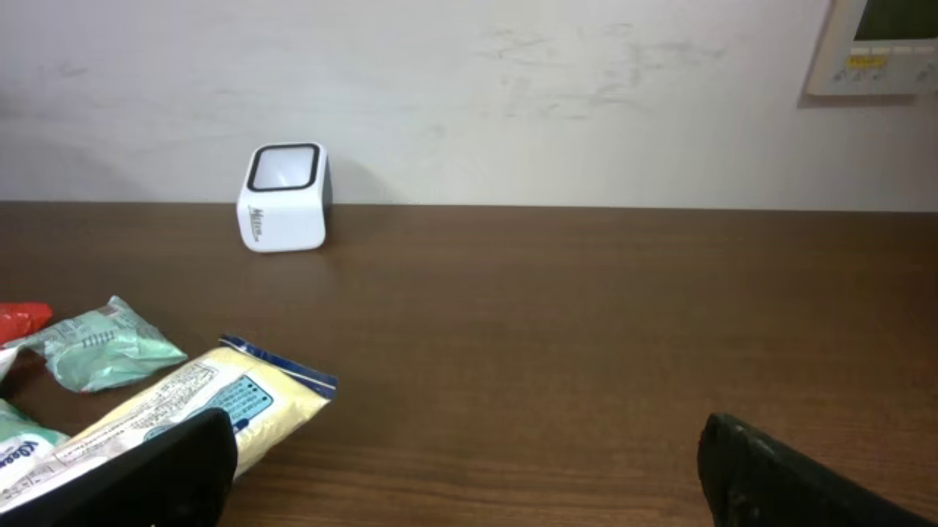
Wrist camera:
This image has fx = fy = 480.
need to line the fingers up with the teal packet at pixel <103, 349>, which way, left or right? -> left
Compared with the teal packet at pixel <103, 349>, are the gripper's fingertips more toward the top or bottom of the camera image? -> bottom
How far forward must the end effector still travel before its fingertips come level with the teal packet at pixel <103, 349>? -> 209 mm
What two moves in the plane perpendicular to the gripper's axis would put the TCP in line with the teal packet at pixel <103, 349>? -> left by 262 mm; down by 127 mm
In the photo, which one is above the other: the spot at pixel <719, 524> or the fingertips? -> the fingertips
